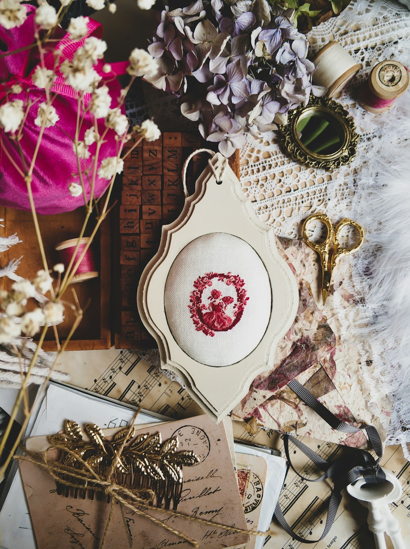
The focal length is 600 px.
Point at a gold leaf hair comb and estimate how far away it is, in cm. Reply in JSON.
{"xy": [126, 458], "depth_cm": 46.7}
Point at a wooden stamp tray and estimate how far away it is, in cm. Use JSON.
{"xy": [149, 217], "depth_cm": 45.0}
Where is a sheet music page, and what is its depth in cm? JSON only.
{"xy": [128, 380], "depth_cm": 49.9}
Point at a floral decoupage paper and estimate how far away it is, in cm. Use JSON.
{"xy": [315, 364], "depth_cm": 48.8}
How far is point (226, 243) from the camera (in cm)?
43.1
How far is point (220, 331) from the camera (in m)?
0.424
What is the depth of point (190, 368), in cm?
43.3
